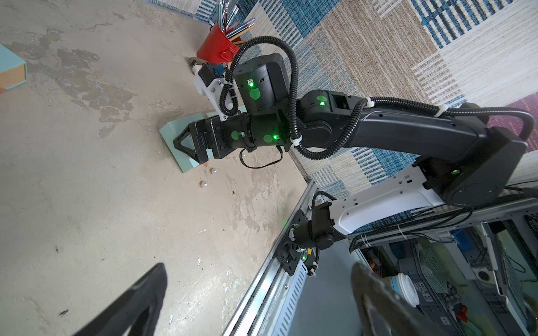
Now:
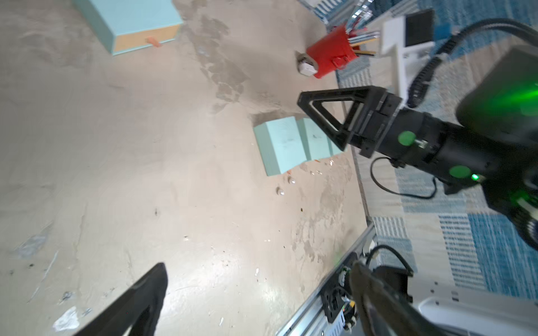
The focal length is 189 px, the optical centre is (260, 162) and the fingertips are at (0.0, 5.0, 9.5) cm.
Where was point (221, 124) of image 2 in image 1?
[115, 145]
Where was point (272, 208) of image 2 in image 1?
[199, 201]
